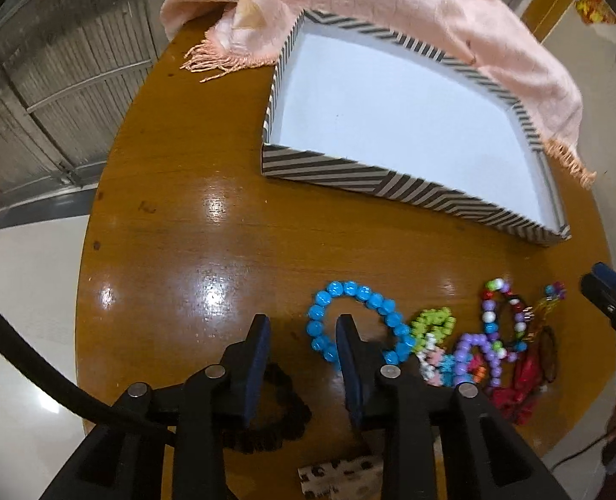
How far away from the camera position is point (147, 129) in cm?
17.7

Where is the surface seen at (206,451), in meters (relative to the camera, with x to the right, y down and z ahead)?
(-0.024, 0.048, 0.045)

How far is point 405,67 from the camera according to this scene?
0.805 feet

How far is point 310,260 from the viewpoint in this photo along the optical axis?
16.5 centimetres

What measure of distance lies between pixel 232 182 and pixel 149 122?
108mm

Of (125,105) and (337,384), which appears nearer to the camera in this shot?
(337,384)

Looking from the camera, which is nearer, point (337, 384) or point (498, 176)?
point (337, 384)

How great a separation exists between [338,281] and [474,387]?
0.357 ft

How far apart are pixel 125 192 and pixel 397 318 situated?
212 mm

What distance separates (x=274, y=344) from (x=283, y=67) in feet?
0.69

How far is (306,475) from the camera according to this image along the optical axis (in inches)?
4.59

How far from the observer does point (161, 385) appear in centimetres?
12.7

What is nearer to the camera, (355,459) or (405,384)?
(405,384)

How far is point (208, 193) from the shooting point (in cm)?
16.8

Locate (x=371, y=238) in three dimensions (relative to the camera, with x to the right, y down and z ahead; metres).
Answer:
(0.044, -0.008, 0.176)

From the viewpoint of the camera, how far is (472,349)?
16.1 cm

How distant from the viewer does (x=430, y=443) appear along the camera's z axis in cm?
4.6

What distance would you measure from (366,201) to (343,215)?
2.2 centimetres

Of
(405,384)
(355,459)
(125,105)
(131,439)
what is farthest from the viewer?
(125,105)

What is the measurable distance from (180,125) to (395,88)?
0.21 meters

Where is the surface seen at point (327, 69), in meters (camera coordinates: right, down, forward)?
(0.020, -0.182, 0.218)

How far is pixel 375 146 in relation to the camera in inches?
7.74

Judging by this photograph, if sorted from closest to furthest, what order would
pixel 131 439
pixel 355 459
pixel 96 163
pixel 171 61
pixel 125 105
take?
pixel 131 439 < pixel 355 459 < pixel 171 61 < pixel 125 105 < pixel 96 163
